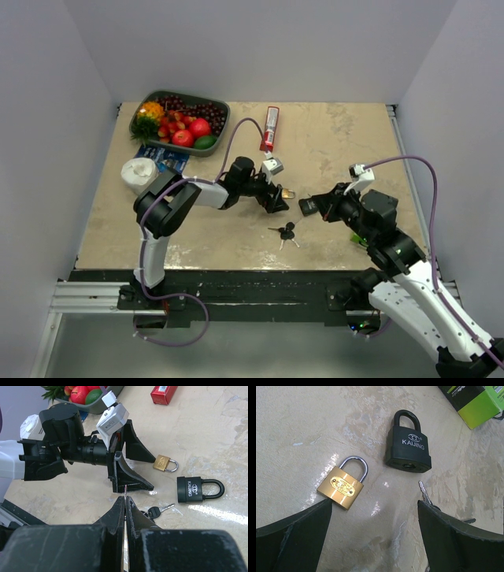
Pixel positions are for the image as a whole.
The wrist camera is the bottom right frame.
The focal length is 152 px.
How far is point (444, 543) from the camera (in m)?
0.087
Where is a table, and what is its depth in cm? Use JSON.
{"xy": [302, 421], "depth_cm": 16.4}
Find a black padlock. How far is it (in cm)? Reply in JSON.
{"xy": [407, 452], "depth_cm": 17.4}
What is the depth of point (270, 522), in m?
0.130
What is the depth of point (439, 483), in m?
0.218
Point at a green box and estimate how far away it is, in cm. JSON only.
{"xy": [477, 401], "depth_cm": 25.0}
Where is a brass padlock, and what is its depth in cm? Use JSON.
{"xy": [343, 485], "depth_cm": 15.2}
